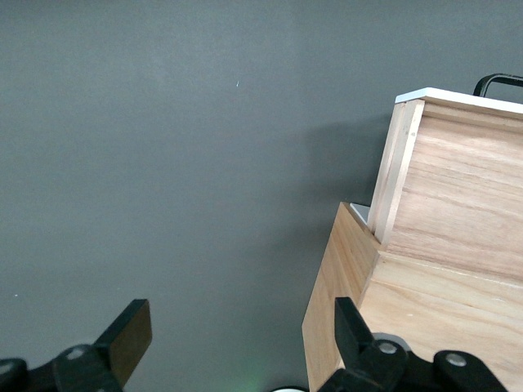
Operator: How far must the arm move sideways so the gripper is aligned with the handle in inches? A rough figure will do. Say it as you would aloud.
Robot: Right: eleven inches
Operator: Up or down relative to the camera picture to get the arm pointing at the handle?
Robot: Up
